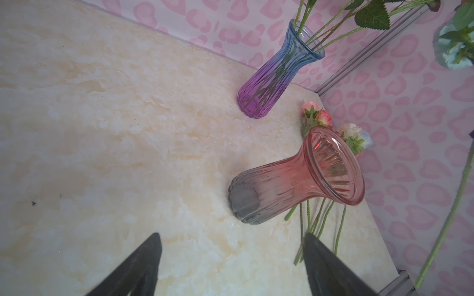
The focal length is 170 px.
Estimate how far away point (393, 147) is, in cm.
60.9
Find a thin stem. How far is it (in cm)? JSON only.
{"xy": [344, 216], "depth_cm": 51.8}
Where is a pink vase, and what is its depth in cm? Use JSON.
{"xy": [277, 181], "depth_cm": 25.7}
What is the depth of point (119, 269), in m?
0.069
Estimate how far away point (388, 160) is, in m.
0.617
